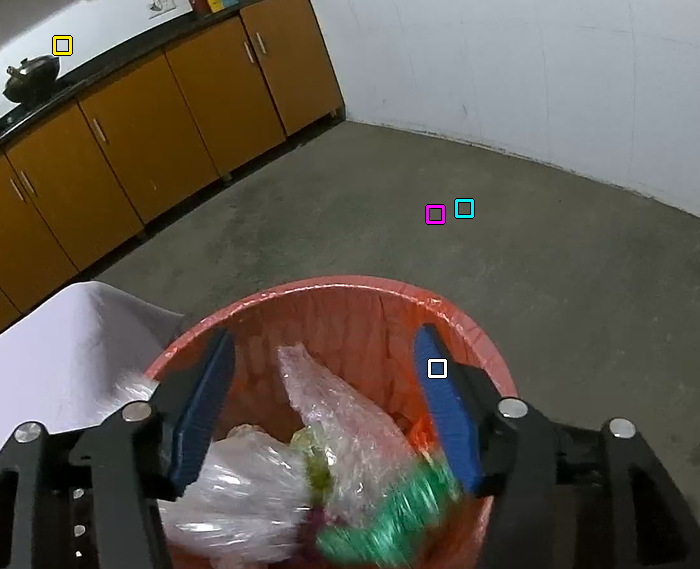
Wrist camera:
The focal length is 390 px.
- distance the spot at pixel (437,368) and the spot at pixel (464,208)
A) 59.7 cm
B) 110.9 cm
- B)
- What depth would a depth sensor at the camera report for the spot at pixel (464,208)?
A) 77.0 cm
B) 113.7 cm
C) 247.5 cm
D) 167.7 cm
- B)
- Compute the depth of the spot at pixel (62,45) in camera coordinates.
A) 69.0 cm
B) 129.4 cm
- B)
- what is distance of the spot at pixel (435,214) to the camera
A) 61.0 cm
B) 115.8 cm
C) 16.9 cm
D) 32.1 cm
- B)
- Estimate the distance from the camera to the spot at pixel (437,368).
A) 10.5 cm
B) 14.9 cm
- A)
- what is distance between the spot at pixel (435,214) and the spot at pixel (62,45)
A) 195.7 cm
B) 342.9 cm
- A)
